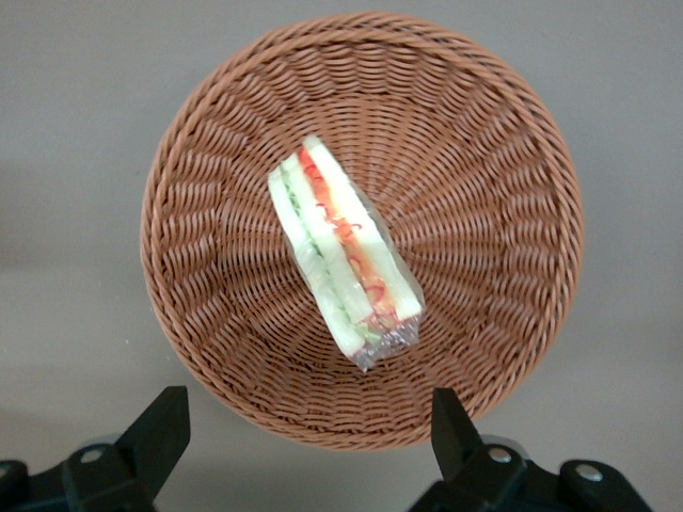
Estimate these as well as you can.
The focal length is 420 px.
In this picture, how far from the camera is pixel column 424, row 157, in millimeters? Somewhere near 302 mm.
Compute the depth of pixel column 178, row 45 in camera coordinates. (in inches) Close to 12.0 in.
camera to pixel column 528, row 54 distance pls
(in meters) 0.304 m.
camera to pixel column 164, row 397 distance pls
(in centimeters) Its depth is about 13.6 cm.
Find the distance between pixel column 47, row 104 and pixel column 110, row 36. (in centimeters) About 7.0 cm, straight-line.
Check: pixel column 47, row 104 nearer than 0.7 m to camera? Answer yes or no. Yes.
